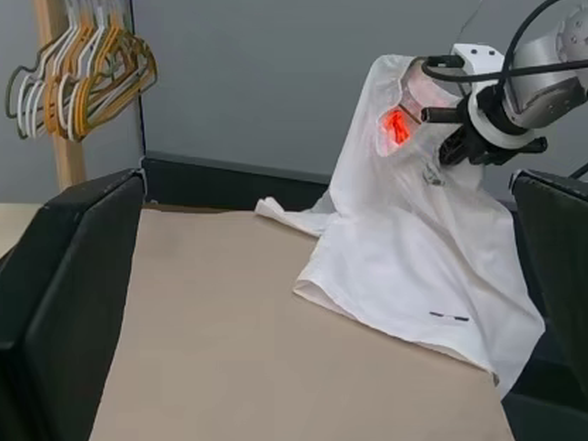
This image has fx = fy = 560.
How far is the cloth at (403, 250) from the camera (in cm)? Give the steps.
Physical size ≈ 21.5 cm
Edges: (320, 304), (489, 195)
Size in the image = √((489 − 320)² + (304 − 195)²) = 201 px
Distance from the camera = focal length × physical size ÷ size in the image = 560 × 21.5 ÷ 201 = 59.9 cm
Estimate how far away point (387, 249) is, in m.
0.622
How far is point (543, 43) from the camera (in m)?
0.460
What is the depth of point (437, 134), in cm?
60.2
